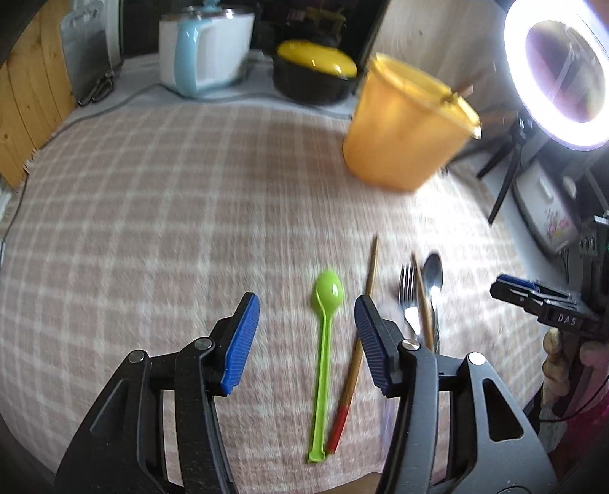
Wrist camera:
Which is further into the scene, the metal fork at (407, 296) or pixel (339, 199)?
Answer: pixel (339, 199)
Would the metal spoon at (433, 281) be farther from the viewpoint than pixel (180, 331)? True or false?
Answer: true
Relative to the camera, is the green plastic spoon at (324, 342) nearer than the yellow-lidded black pot at (315, 72)? True or false?
Answer: true
Tell me the distance between the yellow tub at (403, 133) and pixel (339, 199). Roughly is fine. Say it as you would aloud.
Answer: one hundred four millimetres
distance from camera to pixel (412, 243)? Roughly is fine. Say it as you would aloud.
Answer: two hundred sixty millimetres
Is pixel (251, 388) nearer to the point the photo was taken from than the yellow tub at (403, 133)? True or false?
Answer: true
Tell me the distance from the viewpoint to pixel (117, 186). Roughly is fine. Say it as you would aloud.
Answer: one hundred ninety-seven millimetres
Give the depth of pixel (367, 121) relative to the camera. Roughly is fine. Say it as you would aloud.
Answer: two hundred twenty-seven millimetres
